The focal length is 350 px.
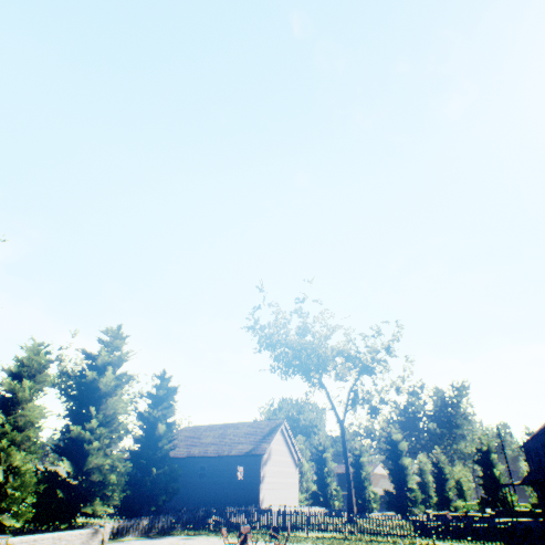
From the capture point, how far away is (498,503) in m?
38.7

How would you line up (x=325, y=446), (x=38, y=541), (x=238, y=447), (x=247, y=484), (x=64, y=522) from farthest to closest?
(x=325, y=446), (x=238, y=447), (x=247, y=484), (x=64, y=522), (x=38, y=541)

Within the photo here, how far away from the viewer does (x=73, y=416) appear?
22.7 metres

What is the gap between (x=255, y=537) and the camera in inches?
825

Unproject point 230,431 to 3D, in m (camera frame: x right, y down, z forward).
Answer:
(-5.33, 20.72, 43.29)

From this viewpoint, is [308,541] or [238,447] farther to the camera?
[238,447]

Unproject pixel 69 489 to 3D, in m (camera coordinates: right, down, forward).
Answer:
(-12.59, 13.64, 20.85)

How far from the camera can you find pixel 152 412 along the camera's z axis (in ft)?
96.3

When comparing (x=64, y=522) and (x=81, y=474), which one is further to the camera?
(x=81, y=474)

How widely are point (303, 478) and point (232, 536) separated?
56041 millimetres

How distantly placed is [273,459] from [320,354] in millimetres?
13759

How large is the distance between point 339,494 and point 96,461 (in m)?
40.1

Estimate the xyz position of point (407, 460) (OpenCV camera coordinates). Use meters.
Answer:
(18.62, 26.41, 46.31)

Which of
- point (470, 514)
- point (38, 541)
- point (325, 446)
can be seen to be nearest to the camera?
point (38, 541)

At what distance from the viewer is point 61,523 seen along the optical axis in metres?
18.8

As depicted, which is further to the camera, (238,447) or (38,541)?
(238,447)

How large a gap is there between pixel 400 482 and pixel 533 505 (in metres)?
14.7

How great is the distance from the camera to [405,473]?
45987mm

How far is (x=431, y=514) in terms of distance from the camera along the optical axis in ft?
98.3

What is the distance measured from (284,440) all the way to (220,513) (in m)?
17.8

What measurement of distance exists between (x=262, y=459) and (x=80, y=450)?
20791mm

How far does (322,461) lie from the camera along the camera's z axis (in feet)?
166

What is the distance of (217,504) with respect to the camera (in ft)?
118
